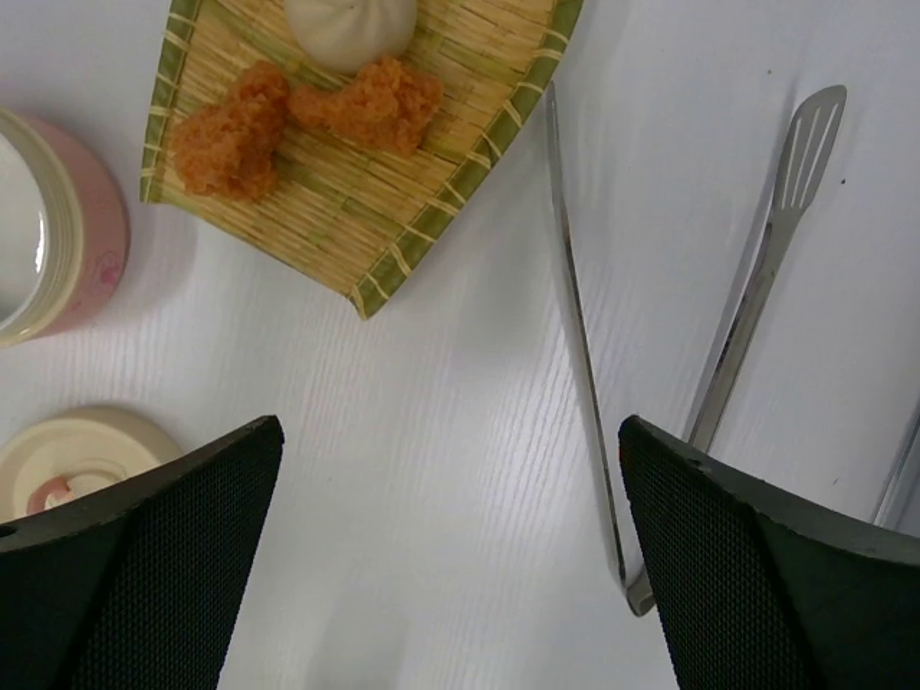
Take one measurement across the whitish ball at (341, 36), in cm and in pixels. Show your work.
Physical span ≈ 5.2 cm
Edges: (295, 36), (411, 36)
Span in the image = 411 - 295 = 116 px
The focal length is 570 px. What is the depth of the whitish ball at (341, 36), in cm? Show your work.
Depth = focal length * physical span / span in the image = 570 * 5.2 / 116 = 25.6 cm
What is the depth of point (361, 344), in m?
0.303
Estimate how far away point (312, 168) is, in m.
0.272
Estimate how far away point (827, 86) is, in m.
0.274
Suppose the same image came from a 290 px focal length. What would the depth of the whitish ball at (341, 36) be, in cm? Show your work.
Depth = focal length * physical span / span in the image = 290 * 5.2 / 116 = 13.0 cm
